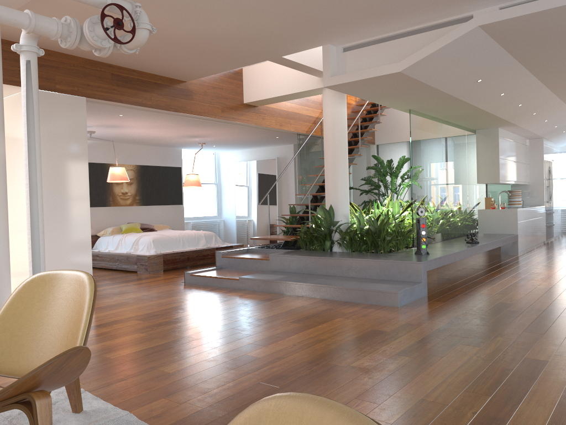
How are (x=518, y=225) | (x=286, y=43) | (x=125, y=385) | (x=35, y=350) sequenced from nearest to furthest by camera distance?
(x=35, y=350) < (x=125, y=385) < (x=286, y=43) < (x=518, y=225)

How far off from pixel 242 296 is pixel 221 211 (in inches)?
275

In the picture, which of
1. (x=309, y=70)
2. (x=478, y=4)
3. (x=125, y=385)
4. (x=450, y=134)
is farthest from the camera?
(x=450, y=134)

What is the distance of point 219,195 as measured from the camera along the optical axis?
12342 millimetres

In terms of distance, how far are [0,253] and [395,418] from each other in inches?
121

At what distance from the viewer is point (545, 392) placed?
258 cm

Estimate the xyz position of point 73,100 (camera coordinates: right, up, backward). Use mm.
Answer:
(-2271, 1212, -5307)

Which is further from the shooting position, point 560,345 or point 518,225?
point 518,225

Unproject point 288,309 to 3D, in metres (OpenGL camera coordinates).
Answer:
(0.05, -0.94, -4.77)

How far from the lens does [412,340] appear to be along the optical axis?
141 inches

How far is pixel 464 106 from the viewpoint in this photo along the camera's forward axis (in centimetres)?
663

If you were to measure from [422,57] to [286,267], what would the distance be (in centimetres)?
302

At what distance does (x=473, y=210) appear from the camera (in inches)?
349

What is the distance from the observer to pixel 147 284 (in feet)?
21.6

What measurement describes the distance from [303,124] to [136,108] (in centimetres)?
338

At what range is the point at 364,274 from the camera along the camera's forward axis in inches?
221

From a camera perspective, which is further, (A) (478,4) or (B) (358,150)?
(B) (358,150)

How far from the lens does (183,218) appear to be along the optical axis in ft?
36.6

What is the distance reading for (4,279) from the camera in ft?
12.2

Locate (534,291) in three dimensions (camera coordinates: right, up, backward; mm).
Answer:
(2708, -853, -5272)

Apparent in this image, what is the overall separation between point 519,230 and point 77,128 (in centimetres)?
738

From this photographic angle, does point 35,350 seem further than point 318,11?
No

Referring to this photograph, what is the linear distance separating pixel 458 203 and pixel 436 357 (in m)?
5.46
